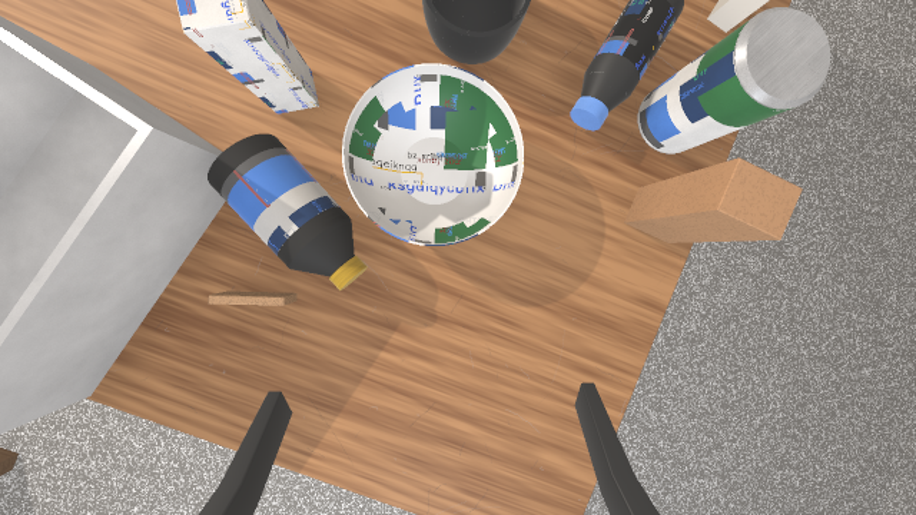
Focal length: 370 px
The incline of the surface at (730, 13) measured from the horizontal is 90 degrees.
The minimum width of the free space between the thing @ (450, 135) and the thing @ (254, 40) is 0.05 meters.
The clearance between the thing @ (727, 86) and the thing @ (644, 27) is 0.02 meters.
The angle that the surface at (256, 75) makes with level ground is 90 degrees.
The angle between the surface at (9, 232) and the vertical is 90 degrees.
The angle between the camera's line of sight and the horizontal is 86 degrees.
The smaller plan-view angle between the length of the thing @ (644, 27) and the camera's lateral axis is 58 degrees.
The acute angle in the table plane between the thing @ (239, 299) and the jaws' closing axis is 4 degrees.
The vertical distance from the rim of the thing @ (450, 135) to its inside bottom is 0.06 meters.
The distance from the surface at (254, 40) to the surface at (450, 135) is 0.16 meters.
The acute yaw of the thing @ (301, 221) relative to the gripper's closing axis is 50 degrees.
